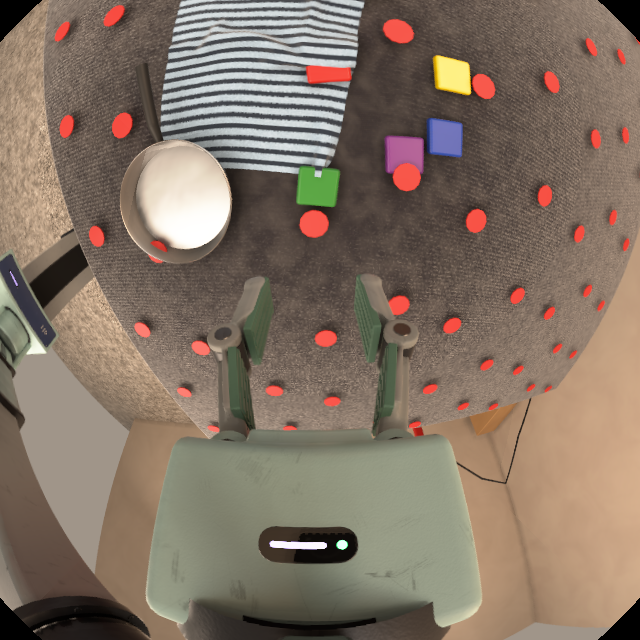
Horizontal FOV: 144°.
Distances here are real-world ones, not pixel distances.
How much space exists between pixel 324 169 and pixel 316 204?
6.4 centimetres

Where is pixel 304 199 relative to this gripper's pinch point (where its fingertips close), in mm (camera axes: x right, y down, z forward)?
(-23, -201, 271)

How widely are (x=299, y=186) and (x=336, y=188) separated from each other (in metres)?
0.063

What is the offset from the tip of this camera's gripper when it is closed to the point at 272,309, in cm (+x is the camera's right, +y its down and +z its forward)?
(-2.4, 0.1, 1.1)

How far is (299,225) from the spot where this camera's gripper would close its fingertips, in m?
0.365

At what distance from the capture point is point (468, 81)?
0.251m

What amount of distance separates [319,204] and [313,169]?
6.4 centimetres

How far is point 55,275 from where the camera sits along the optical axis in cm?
66.6

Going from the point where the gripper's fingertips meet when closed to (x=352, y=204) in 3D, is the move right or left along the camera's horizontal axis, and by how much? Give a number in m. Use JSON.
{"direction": "right", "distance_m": 0.063}

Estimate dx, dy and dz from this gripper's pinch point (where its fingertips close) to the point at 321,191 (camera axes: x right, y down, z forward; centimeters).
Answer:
(0.6, -21.3, 26.3)

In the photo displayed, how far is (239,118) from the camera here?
32.1 centimetres

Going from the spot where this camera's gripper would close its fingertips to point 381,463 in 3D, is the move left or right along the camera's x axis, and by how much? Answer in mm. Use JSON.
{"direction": "right", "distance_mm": 17}

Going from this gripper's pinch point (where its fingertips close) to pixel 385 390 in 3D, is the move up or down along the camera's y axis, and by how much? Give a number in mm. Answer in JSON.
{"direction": "down", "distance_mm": 30}

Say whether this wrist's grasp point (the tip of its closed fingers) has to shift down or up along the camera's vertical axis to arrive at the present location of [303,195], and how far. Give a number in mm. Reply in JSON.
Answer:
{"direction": "up", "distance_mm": 207}

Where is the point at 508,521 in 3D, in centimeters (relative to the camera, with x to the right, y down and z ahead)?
(160.0, 171.1, 125.1)

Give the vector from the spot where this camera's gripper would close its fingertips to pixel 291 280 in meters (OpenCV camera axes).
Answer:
(-0.056, -0.076, 0.397)

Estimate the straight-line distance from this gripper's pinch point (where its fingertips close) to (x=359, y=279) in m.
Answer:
0.029

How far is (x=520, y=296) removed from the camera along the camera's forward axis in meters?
0.545

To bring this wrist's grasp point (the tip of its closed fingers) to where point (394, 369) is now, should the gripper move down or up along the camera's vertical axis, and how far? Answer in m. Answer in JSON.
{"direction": "down", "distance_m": 0.025}

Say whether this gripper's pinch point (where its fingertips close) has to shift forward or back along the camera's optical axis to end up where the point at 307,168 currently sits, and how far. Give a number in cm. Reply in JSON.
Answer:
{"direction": "forward", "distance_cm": 23.8}
